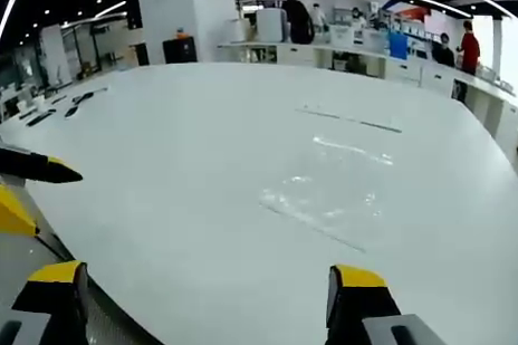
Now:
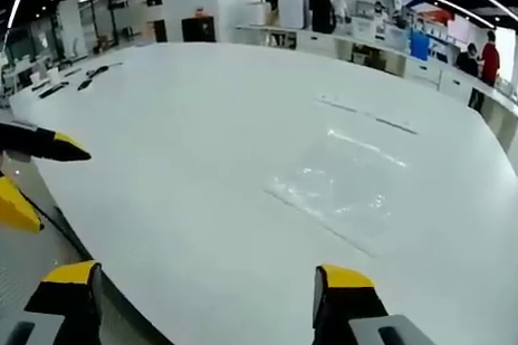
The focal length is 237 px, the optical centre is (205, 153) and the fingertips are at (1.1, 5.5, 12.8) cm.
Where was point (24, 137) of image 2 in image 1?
[18, 161]
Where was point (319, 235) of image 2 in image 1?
[312, 238]
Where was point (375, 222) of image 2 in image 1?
[367, 222]
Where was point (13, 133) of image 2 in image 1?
[8, 157]
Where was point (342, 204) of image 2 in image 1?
[333, 208]
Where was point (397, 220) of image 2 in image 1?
[389, 217]
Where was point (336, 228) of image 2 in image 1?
[329, 230]
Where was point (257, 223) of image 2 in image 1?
[250, 234]
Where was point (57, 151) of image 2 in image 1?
[50, 174]
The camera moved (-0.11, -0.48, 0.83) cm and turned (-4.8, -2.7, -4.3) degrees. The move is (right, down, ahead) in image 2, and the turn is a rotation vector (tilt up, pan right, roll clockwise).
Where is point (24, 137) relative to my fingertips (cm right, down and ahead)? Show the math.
In image 1: (18, 161)
Lens distortion: too large to triangulate
Depth by eye ≈ 20.1 cm
Right of the camera ≈ -19.6 cm
Down from the camera ≈ -1.7 cm
From the fingertips = (right, down, depth) − fingertips = (-19.6, -1.7, 20.1) − (1.1, 5.5, 12.8) = (-20.7, -7.2, 7.3) cm
Is that point where the fingertips would close? no
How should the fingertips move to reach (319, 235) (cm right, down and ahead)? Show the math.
In image 1: (312, 238)
Lens distortion: too large to triangulate
Depth by eye ≈ 24.2 cm
Right of the camera ≈ 13.4 cm
Down from the camera ≈ 9.5 cm
From the fingertips = (right, down, depth) − fingertips = (13.4, 9.5, 24.2) − (1.1, 5.5, 12.8) = (12.3, 4.0, 11.4) cm
Is that point where the fingertips would close? no
